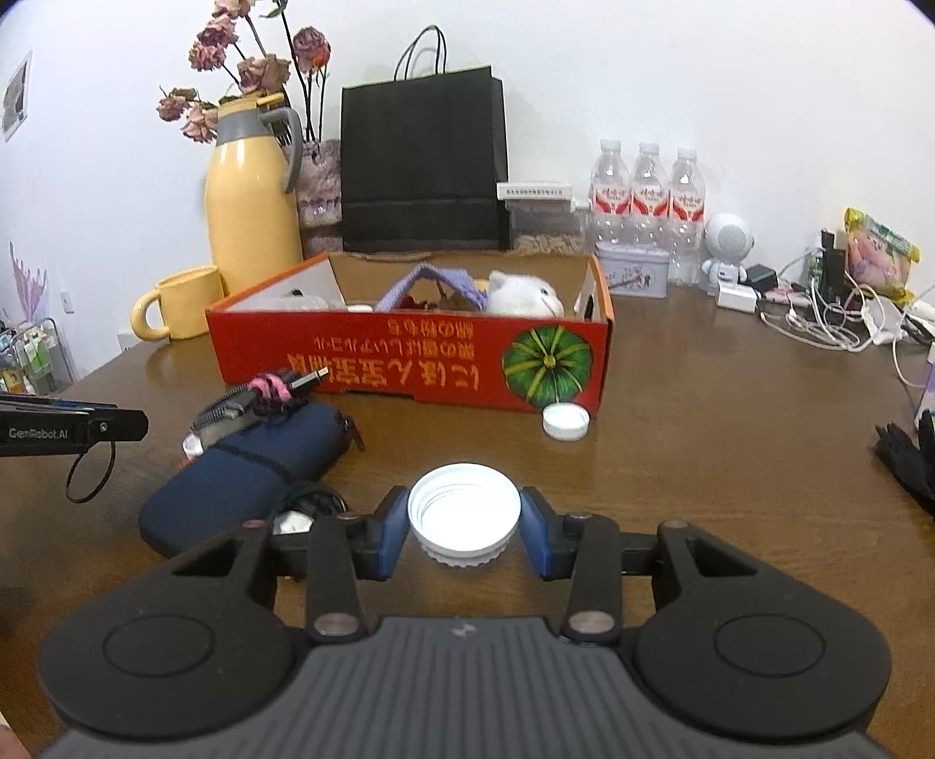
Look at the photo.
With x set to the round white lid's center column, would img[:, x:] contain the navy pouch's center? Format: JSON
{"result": "no"}

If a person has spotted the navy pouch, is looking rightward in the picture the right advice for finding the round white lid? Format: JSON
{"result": "yes"}

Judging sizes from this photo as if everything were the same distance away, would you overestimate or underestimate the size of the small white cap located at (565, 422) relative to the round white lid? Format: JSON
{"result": "underestimate"}

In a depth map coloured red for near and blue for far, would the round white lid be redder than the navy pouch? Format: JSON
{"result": "yes"}

